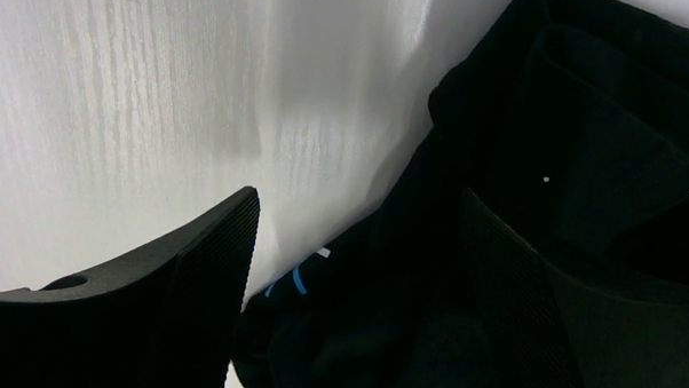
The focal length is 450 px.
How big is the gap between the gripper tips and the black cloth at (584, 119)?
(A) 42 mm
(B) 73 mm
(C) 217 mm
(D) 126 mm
B
